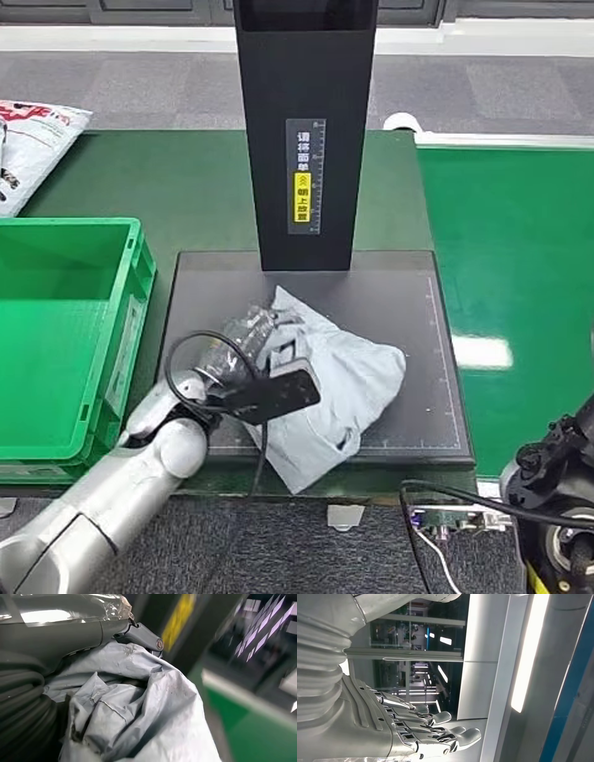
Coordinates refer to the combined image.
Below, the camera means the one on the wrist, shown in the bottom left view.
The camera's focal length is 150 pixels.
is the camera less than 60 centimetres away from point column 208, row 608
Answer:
Yes
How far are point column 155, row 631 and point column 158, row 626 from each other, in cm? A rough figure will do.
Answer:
Around 1 centimetre
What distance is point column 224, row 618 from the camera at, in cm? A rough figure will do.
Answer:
Around 27 centimetres
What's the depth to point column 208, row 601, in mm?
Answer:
Around 256 millimetres
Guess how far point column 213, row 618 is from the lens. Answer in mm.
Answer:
Around 268 millimetres
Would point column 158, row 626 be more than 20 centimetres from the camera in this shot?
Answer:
Yes
